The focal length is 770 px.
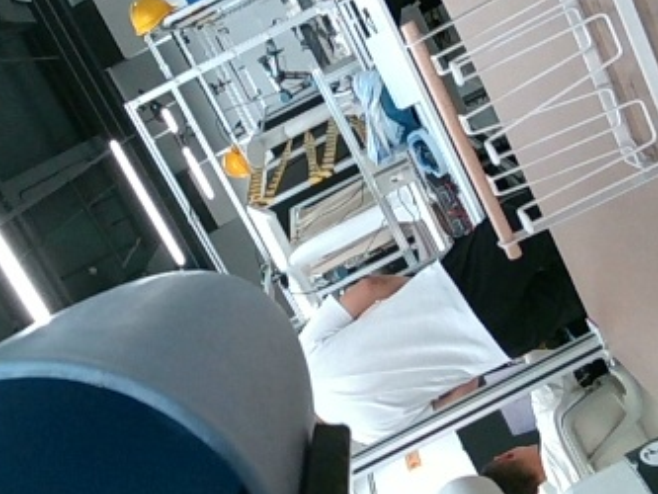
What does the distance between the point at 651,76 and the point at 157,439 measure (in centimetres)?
58.7

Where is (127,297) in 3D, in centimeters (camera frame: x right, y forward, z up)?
(-4.2, 16.1, -1.0)

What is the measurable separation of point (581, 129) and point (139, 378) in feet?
2.906

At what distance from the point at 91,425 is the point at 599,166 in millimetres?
848

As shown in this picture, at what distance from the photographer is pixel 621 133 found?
0.802 metres

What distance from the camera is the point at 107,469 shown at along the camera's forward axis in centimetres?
19.7

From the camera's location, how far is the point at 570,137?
98.2 centimetres

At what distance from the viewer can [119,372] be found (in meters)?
0.123

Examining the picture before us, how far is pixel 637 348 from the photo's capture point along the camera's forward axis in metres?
1.294

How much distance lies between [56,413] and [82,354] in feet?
0.234

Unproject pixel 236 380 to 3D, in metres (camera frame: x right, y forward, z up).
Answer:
(-0.017, 0.141, -0.024)

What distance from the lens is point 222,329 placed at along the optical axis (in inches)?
6.12

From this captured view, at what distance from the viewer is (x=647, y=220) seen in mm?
900

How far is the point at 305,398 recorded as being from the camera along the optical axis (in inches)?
6.62

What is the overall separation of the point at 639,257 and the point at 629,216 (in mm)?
77

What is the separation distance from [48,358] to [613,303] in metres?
1.292

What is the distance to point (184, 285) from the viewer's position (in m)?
0.171

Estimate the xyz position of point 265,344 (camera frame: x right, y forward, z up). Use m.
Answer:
(-0.013, 0.164, -0.020)
